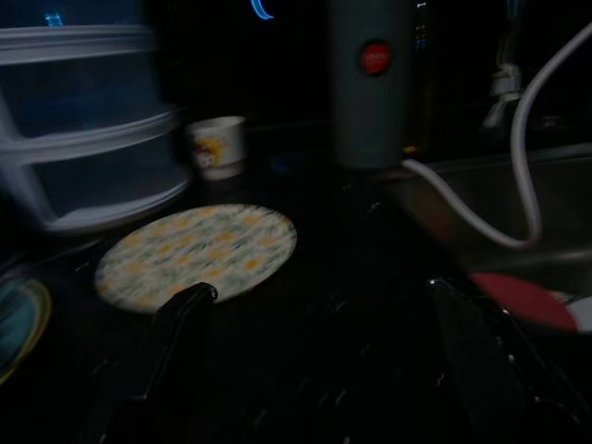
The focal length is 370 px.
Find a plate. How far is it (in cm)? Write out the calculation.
Position in the image: (228, 247)
Opposite edges: (96, 272), (296, 241)
Apparent size = √((296 − 96)² + (272 − 241)²) = 202 px
Actual size ≈ 20.2 cm
Distance = focal length × actual size / apparent size = 370 × 20.2 / 202 = 37.0 cm
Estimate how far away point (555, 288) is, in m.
0.638
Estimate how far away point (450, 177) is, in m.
0.619
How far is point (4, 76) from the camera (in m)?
0.397
